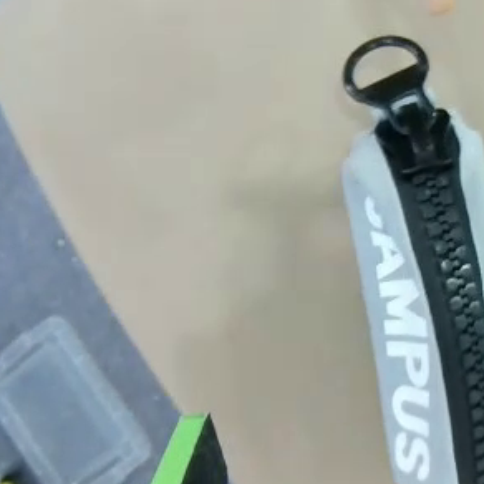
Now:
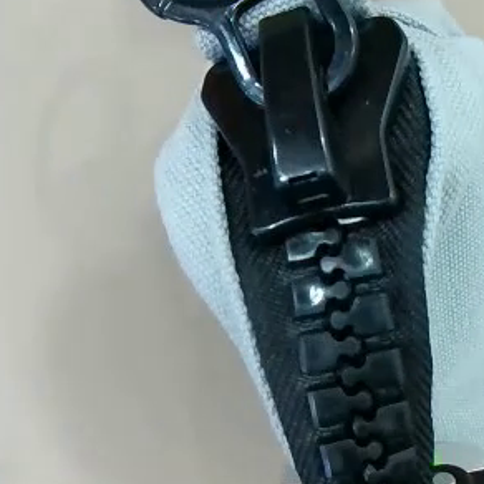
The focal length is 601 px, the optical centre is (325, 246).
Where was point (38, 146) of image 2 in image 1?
[306, 156]
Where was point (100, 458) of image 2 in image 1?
[268, 354]
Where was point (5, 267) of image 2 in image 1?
[259, 217]
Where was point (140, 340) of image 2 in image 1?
[327, 278]
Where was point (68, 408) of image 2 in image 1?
[262, 315]
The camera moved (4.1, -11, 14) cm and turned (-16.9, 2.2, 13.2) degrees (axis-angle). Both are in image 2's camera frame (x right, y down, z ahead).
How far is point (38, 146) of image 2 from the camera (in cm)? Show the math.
Match in image 1: (306, 156)
Lens distortion: too large to triangulate
Depth by eye ~ 16.7 cm
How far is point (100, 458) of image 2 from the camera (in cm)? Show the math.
Match in image 1: (268, 354)
Lens distortion: too large to triangulate
Depth by eye ~ 20.4 cm
